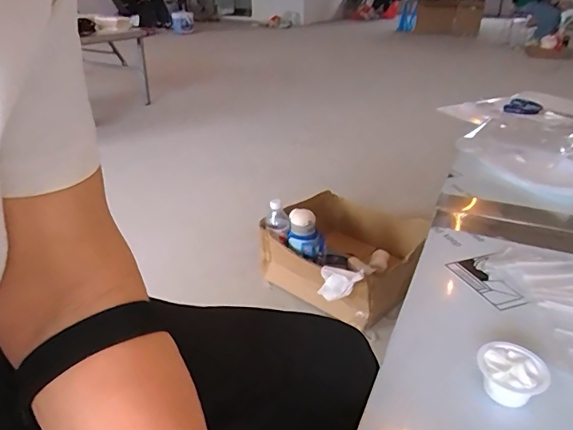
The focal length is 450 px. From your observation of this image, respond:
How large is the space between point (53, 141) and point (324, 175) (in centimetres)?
189.7

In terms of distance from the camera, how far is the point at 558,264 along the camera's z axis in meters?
0.536

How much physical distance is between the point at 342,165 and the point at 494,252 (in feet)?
4.630

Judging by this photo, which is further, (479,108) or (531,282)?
(479,108)

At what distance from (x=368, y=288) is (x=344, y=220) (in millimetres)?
470

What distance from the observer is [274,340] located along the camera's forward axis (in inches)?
15.97

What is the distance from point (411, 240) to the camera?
1.314m

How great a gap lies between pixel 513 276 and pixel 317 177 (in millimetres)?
1627

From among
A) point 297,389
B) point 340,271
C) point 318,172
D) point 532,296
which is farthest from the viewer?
point 318,172

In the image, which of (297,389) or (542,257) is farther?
(542,257)

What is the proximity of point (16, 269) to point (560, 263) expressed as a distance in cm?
56.2

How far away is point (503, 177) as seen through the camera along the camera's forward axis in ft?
2.586

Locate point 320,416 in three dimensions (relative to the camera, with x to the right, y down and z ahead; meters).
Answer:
(0.029, 0.170, 0.379)

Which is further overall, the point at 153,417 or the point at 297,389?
the point at 297,389

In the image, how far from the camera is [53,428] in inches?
9.25

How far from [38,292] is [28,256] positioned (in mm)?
22

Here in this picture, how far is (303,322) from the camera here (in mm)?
414

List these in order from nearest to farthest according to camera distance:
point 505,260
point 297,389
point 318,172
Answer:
point 297,389, point 505,260, point 318,172

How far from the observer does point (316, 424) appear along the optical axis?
14.75 inches

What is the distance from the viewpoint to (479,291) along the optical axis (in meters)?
0.503

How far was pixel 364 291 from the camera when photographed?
1.022m

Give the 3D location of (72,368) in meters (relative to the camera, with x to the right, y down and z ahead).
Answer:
(-0.113, 0.081, 0.235)

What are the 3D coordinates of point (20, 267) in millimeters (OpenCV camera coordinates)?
(-133, 26, 222)
